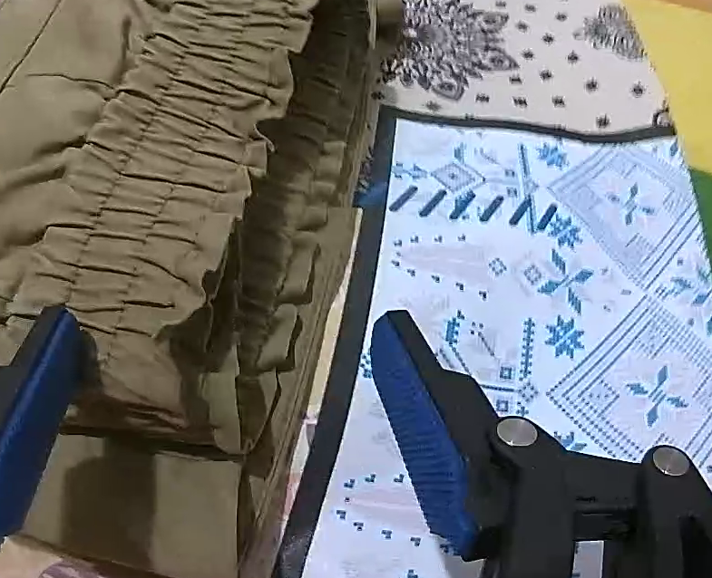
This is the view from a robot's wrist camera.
[INFO] the spot at pixel <173, 506> depth value: 4.6 inches
[INFO] sensor-to-spot at pixel <676, 128> distance: 7.9 inches
[INFO] the pants near <97, 165> observed depth: 4.9 inches
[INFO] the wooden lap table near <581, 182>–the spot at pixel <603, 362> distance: Wooden lap table not visible
